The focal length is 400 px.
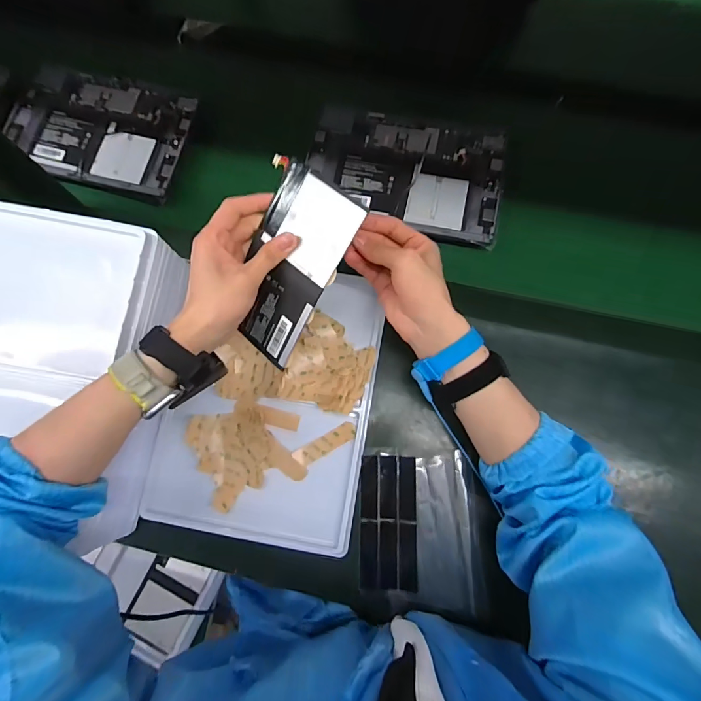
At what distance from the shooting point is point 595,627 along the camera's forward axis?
290 mm

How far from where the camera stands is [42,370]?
0.516m

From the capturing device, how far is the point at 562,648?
29.7 centimetres

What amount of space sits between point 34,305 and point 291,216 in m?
0.387

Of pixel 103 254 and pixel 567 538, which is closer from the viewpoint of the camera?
pixel 567 538

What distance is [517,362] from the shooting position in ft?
1.619

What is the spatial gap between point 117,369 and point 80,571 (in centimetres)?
15.4

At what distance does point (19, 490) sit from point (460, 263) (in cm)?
63.5

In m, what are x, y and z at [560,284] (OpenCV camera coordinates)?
(0.305, -0.096, 0.583)

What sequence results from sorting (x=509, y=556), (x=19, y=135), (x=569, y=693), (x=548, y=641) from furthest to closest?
(x=19, y=135) > (x=509, y=556) > (x=548, y=641) > (x=569, y=693)

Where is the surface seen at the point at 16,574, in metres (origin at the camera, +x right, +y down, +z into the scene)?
(-0.231, 0.154, 0.276)

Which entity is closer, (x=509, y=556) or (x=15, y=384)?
(x=509, y=556)

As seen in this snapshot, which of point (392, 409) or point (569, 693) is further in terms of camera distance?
point (392, 409)

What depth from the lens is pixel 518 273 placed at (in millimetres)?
621

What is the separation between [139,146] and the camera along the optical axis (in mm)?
546

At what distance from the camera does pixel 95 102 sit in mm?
563

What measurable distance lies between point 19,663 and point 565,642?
1.178ft

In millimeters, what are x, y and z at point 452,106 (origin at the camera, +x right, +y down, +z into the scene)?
(160, -382, 626)

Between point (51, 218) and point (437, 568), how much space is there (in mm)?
636

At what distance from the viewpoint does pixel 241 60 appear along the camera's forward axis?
637 mm

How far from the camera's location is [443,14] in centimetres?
55.6

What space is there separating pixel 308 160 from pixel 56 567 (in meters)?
0.497

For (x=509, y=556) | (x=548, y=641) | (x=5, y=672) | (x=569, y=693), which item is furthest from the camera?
(x=509, y=556)
